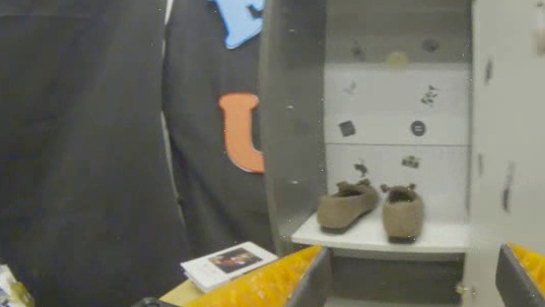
1. checking depth order, the grey shoe cabinet at (292, 88) or the small booklet at (228, 263) nearer the camera? Reply in plain English.
Pretty sure it's the grey shoe cabinet.
2. checking depth order, the spot at (382, 73) or the spot at (165, 162) nearer the camera? Reply in plain English.
Pretty sure it's the spot at (382, 73).
3. checking depth order, the spot at (360, 304) or the spot at (199, 45) nearer the camera? Reply in plain English.
Pretty sure it's the spot at (360, 304).
4. checking depth order, the spot at (155, 59) or the spot at (363, 99) nearer the camera? Reply in plain English.
Pretty sure it's the spot at (363, 99).
5. So how far away from us is the spot at (322, 22) in this picture? Reply in plain English.
75.0 centimetres from the camera.
6. Can you estimate how far the spot at (155, 59) is from the spot at (382, 73)? Reply in plain English.
Roughly 96.6 centimetres.
7. How long would a straight line from the small booklet at (228, 263) to the grey shoe cabinet at (292, 88) be? Reply in plain English.
63.6 centimetres
